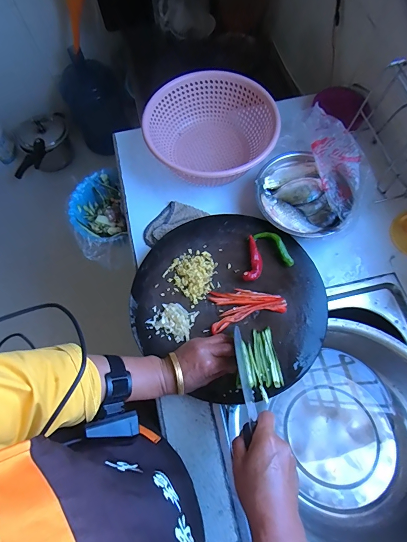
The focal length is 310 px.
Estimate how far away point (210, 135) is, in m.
0.608
